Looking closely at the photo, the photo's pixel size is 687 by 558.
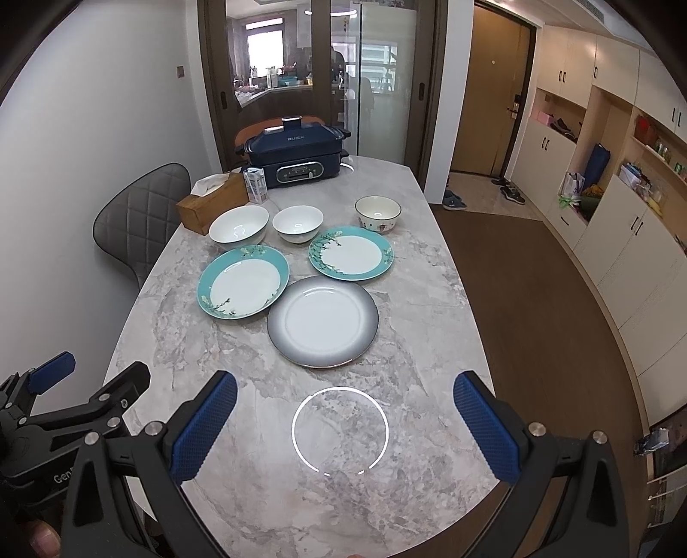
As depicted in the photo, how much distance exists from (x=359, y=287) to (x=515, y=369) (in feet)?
3.924

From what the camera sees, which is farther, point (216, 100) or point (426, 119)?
point (426, 119)

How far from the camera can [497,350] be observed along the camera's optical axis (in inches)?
49.75

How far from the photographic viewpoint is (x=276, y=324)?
478 millimetres

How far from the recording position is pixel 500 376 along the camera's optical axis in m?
1.169

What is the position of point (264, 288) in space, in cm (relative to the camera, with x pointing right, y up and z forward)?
(-16.7, 2.0, 53.6)

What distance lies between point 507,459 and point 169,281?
2.306 feet

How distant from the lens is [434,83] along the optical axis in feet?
4.193

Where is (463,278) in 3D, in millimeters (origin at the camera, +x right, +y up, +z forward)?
(770, 125, 1578)

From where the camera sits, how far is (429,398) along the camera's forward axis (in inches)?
15.47

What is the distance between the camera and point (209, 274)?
536 mm

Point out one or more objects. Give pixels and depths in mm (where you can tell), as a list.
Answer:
- small white bowl (297, 223): 628 mm
- large white bowl (238, 226): 651 mm
- patterned bowl (378, 213)
- smaller teal-rimmed plate (351, 252): 605 mm
- large teal-rimmed plate (243, 287): 540 mm
- grey-rimmed plate (322, 321): 485 mm

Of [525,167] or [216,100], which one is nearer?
[216,100]

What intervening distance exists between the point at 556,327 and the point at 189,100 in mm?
2873

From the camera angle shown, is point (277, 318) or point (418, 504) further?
point (277, 318)

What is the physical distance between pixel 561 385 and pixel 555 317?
1.664 feet

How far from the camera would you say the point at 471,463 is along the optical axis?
0.317 m

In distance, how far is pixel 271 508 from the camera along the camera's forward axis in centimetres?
28.0
